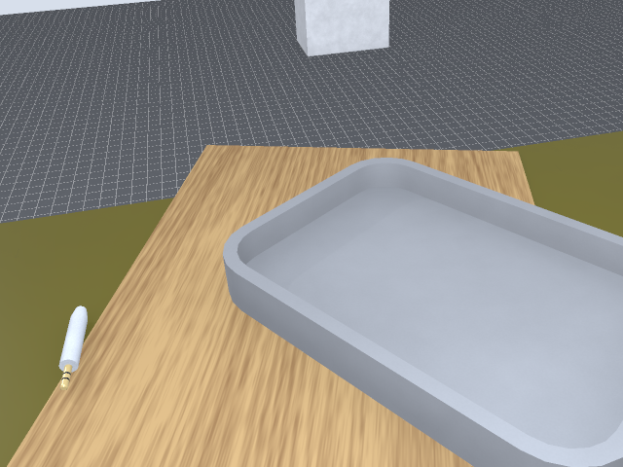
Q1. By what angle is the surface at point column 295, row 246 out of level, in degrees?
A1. 0

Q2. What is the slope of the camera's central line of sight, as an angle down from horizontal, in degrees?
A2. 35

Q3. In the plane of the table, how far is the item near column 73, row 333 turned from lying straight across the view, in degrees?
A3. 80

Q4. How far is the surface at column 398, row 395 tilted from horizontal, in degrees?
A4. 90

